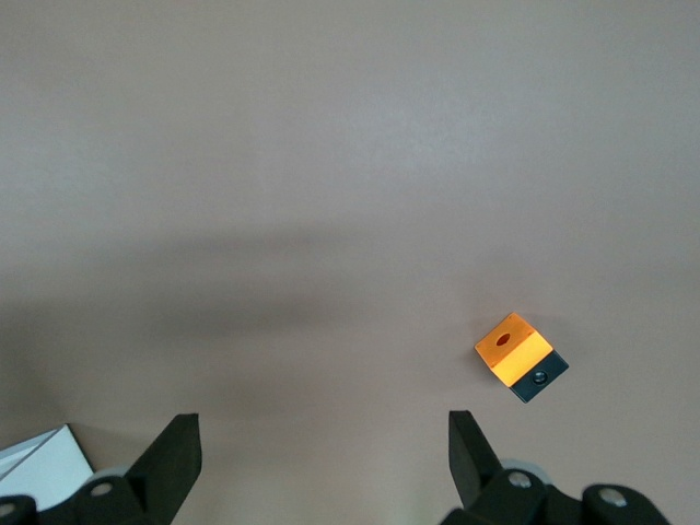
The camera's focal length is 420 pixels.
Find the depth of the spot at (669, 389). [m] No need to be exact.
Its depth is about 0.60 m.
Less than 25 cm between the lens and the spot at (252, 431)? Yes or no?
No
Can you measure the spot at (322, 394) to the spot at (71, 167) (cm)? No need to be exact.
Looks like 45 cm.
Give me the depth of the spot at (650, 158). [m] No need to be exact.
0.53 m, roughly.
